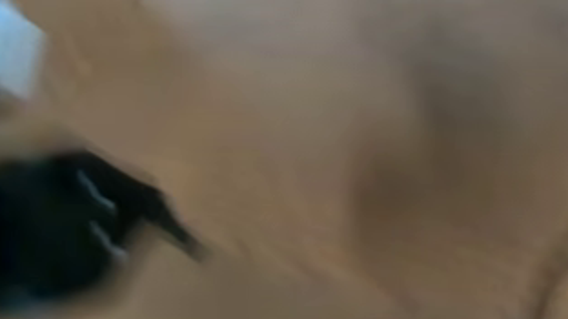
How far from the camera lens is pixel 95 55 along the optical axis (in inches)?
37.43

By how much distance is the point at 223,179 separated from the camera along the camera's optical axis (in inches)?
23.71

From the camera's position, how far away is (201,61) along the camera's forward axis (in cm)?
75.0

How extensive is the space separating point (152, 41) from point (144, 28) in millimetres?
45

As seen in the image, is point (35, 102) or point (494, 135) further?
point (35, 102)

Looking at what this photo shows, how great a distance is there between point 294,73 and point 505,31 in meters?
0.226

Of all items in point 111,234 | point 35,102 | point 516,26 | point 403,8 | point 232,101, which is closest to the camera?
point 111,234

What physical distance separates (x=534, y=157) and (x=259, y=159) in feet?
0.887

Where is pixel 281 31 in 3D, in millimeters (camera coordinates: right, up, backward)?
(0, 141, -676)

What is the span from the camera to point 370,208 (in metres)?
0.466

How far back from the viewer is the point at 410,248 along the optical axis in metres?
0.423

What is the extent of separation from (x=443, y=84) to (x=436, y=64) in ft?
0.088

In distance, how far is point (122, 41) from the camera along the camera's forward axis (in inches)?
36.13

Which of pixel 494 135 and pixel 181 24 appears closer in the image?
pixel 494 135

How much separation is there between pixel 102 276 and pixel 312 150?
324 mm

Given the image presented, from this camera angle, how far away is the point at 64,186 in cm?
23.2

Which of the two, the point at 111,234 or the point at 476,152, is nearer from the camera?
the point at 111,234

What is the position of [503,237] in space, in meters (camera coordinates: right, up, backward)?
(0.149, -0.053, -0.381)

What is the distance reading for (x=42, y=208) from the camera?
22.5 cm

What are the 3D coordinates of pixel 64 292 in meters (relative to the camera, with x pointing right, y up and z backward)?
(-0.079, -0.049, -0.228)

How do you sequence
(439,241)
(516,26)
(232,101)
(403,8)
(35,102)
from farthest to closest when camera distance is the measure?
(35,102) > (232,101) > (403,8) > (516,26) > (439,241)

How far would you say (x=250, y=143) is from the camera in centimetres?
60.6

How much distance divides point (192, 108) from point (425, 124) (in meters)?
0.316
